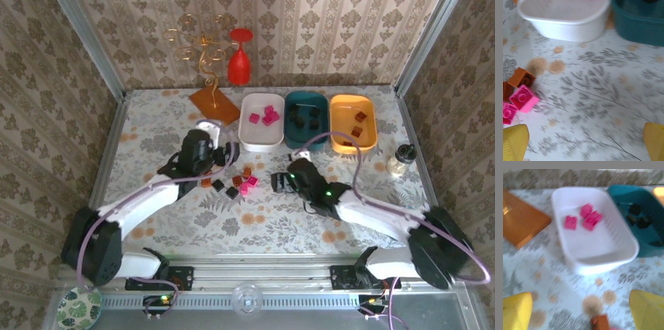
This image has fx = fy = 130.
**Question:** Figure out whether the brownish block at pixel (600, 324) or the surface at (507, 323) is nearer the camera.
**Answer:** the surface at (507, 323)

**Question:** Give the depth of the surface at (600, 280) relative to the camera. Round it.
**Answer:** 29 centimeters

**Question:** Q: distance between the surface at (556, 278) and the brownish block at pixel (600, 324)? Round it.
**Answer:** 12 centimeters

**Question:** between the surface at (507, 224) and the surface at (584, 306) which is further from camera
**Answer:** the surface at (507, 224)

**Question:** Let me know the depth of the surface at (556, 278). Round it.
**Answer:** 27 centimeters

